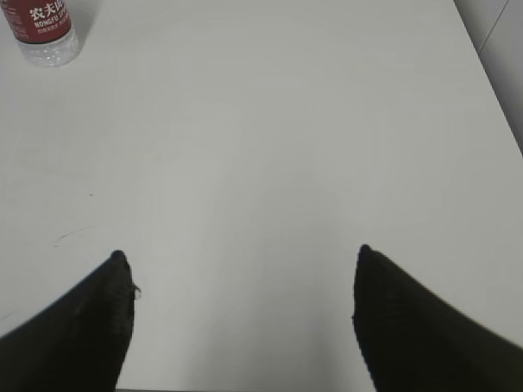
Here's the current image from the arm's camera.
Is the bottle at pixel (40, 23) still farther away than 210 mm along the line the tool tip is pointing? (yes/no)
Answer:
yes
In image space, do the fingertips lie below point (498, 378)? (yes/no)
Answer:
no
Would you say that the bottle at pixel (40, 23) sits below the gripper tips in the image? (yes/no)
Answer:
no
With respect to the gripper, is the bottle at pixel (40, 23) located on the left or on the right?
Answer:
left
